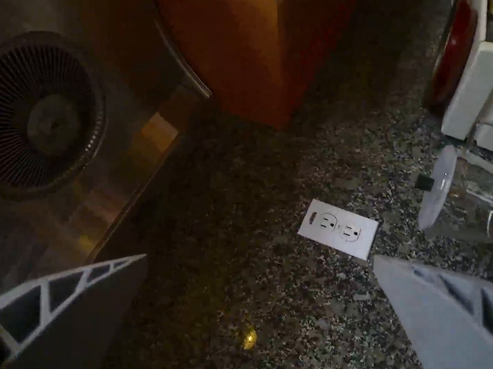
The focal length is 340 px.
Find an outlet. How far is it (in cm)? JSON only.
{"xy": [338, 228], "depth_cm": 53.3}
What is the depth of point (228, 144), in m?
0.654
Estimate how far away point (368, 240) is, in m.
0.516
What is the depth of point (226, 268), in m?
0.516
